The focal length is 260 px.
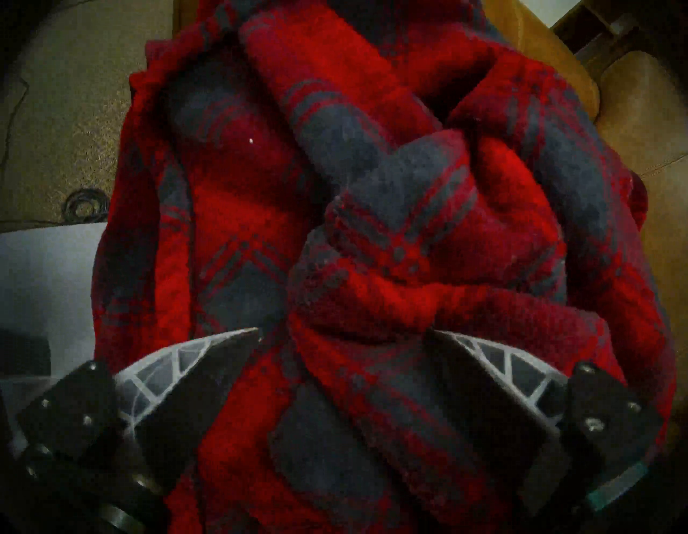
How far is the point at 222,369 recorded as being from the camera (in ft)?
0.28

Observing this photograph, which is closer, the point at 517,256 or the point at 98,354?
the point at 517,256

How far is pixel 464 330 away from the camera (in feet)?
0.33

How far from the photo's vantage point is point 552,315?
0.277 feet

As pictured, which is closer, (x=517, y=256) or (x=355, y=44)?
(x=517, y=256)

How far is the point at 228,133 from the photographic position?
13.0cm

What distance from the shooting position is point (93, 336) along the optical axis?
1.395ft

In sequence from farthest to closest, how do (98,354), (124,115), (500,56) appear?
(124,115), (98,354), (500,56)

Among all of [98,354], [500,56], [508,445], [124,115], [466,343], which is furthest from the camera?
[124,115]

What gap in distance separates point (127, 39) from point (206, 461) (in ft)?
4.54

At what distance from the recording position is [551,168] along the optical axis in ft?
0.31

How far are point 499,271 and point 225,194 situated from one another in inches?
5.57

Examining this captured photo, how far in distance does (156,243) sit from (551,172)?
21.2 centimetres

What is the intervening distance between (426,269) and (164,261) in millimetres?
136

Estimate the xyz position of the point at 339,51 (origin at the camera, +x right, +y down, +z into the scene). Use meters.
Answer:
(0.000, -0.109, 0.123)

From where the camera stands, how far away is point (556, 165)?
9.4 centimetres

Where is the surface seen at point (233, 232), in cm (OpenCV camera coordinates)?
(-5.9, -1.6, 14.2)

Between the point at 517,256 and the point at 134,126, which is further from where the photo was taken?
the point at 134,126

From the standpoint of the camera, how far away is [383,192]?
0.308 feet

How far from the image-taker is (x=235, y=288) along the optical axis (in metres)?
0.14

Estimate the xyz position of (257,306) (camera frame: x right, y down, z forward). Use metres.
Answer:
(-0.044, 0.024, 0.137)

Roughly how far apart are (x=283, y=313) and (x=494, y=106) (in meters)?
0.14

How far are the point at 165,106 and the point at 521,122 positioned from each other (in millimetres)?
190
